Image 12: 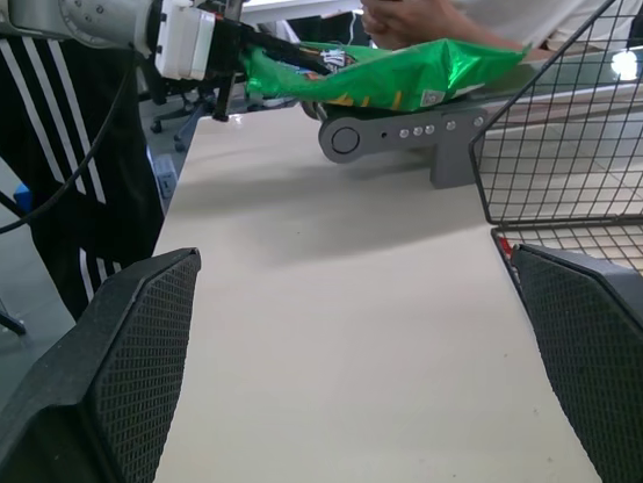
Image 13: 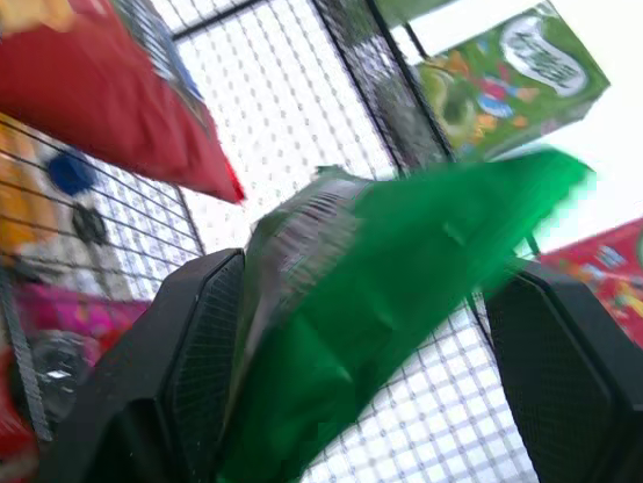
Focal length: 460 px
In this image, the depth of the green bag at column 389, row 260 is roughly 7.3 centimeters.
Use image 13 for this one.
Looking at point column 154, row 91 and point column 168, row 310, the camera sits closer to point column 168, row 310.
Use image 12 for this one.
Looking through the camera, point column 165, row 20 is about 31.9 centimeters away.
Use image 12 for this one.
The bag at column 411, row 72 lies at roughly 33.1 centimeters from the camera.
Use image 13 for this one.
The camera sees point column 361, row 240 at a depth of 7.6 centimeters.
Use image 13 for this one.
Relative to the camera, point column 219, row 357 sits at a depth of 7.9 centimeters.
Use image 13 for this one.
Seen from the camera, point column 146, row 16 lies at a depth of 20.8 centimeters.
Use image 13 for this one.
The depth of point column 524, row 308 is 8.0 centimeters.
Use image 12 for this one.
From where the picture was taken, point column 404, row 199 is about 39.2 centimeters away.
